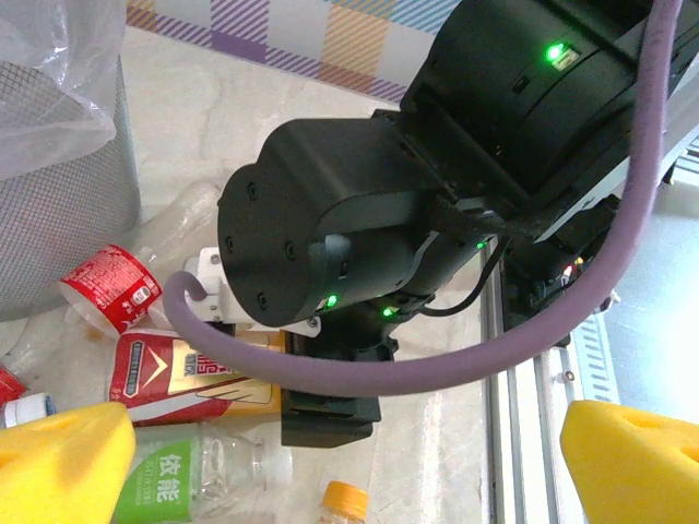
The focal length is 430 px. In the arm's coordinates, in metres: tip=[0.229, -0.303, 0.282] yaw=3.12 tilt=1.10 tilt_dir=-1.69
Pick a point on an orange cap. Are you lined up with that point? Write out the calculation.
Orange cap: pixel (347, 501)
Spot straight below the gripper: below the image
Gap right in the image ≈ 0.045 m
Gap up in the image ≈ 0.015 m
Image right, in the arm's axes = (cos(yaw), sin(yaw)) = (cos(3.12), sin(3.12)) = (-1.000, 0.022)
Image up, in the arm's axes = (-sin(yaw), cos(yaw)) = (-0.022, -1.000)
Move = gap right × image right + gap up × image up = 0.045 × (-1.000, 0.022) + 0.015 × (-0.022, -1.000) = (-0.045, -0.014) m
New position = tip + move = (0.229, -0.303) + (-0.045, -0.014) = (0.184, -0.317) m
Distance to move = √((-0.045)² + (-0.014)²) = 0.047 m
Lined up (within 0.02 m)? 0.047 ≥ 0.02, so no
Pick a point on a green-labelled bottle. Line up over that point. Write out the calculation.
Green-labelled bottle: pixel (187, 480)
Spot straight below the gripper: below the image
Gap right in the image ≈ -0.057 m
Gap up in the image ≈ 0.022 m
Image right, in the arm's axes = (cos(yaw), sin(yaw)) = (cos(3.12), sin(3.12)) = (-1.000, 0.022)
Image up, in the arm's axes = (-sin(yaw), cos(yaw)) = (-0.022, -1.000)
Move = gap right × image right + gap up × image up = -0.057 × (-1.000, 0.022) + 0.022 × (-0.022, -1.000) = (0.057, -0.023) m
New position = tip + move = (0.229, -0.303) + (0.057, -0.023) = (0.286, -0.326) m
Distance to move = √(0.057² + (-0.023)²) = 0.061 m
Lined up before moving (within 0.02 m)? 0.061 ≥ 0.02, so no
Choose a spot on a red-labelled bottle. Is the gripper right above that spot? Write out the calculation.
Red-labelled bottle: pixel (109, 286)
Spot straight below the gripper: below the image
Gap right in the image ≈ -0.137 m
Gap up in the image ≈ 0.147 m
Image right, in the arm's axes = (cos(yaw), sin(yaw)) = (cos(3.12), sin(3.12)) = (-1.000, 0.022)
Image up, in the arm's axes = (-sin(yaw), cos(yaw)) = (-0.022, -1.000)
Move = gap right × image right + gap up × image up = -0.137 × (-1.000, 0.022) + 0.147 × (-0.022, -1.000) = (0.134, -0.150) m
New position = tip + move = (0.229, -0.303) + (0.134, -0.150) = (0.363, -0.453) m
Distance to move = √(0.134² + (-0.150)²) = 0.201 m
Lined up (within 0.02 m)? 0.201 ≥ 0.02, so no
